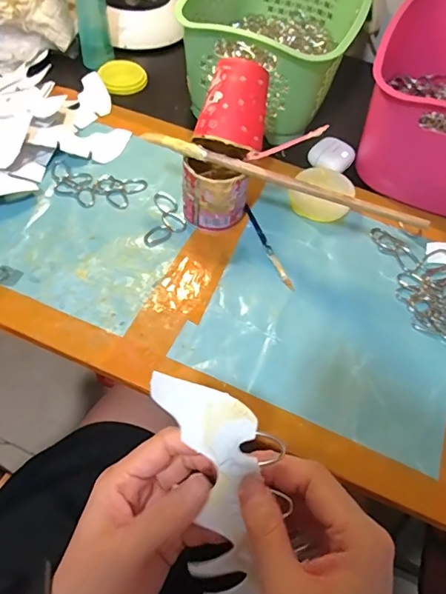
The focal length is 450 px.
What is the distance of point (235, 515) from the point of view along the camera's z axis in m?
0.251

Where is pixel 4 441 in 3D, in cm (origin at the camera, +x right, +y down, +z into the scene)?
(-51.6, 34.2, 107.3)

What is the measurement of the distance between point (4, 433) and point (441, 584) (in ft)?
3.159

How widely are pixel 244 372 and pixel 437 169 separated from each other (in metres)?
0.287

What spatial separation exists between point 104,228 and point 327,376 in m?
0.262

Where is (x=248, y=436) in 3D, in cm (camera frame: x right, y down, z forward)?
(1.4, 7.6, 24.8)

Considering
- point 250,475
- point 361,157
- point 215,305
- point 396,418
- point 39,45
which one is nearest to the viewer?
point 250,475

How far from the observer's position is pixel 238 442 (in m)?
0.249

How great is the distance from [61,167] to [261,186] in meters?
0.222

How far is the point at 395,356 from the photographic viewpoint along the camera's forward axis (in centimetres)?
40.6

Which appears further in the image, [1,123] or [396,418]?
[1,123]

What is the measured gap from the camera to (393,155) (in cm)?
47.1

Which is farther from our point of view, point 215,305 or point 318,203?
point 318,203

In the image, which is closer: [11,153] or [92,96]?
[11,153]

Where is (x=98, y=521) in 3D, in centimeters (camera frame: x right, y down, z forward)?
(-6.9, 12.4, 25.2)

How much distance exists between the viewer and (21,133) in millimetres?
465

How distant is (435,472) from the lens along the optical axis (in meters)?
0.355

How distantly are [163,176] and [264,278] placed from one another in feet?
0.556

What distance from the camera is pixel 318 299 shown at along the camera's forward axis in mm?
434

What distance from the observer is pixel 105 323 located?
1.332 feet

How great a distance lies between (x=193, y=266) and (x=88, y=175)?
0.549 feet

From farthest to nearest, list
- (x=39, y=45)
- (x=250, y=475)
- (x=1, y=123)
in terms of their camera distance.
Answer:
(x=39, y=45)
(x=1, y=123)
(x=250, y=475)

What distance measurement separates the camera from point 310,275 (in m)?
0.448
